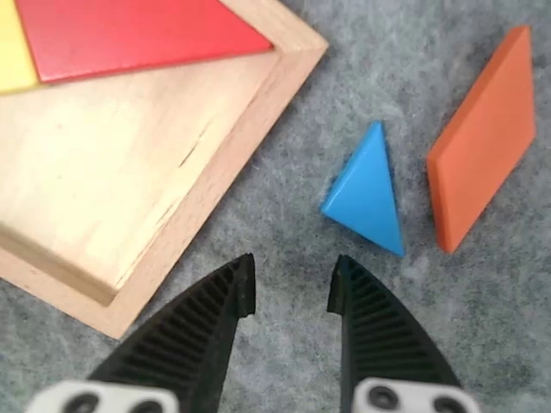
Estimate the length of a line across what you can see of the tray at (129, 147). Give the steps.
Real size ≈ 6.0 cm
Opposite edges: (61, 84), (221, 197)
Size in the image = sqrt((221 - 61)^2 + (197 - 84)^2) = 196 px
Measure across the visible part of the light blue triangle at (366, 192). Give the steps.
Real size ≈ 2.3 cm
Opposite edges: (325, 199), (393, 188)
Size in the image = sqrt((393 - 325)^2 + (199 - 188)^2) = 69 px
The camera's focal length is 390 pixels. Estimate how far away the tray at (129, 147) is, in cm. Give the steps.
Distance = focal length * real size / size in the image = 390 * 6.0 / 196 = 11.9 cm
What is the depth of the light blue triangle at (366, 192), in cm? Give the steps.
Distance = focal length * real size / size in the image = 390 * 2.3 / 69 = 13.0 cm
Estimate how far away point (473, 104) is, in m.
0.122
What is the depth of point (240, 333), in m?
0.146
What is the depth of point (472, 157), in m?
0.126
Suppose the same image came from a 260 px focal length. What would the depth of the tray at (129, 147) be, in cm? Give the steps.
Distance = focal length * real size / size in the image = 260 * 6.0 / 196 = 8.0 cm
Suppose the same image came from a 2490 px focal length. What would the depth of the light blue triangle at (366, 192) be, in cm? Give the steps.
Distance = focal length * real size / size in the image = 2490 * 2.3 / 69 = 83.0 cm
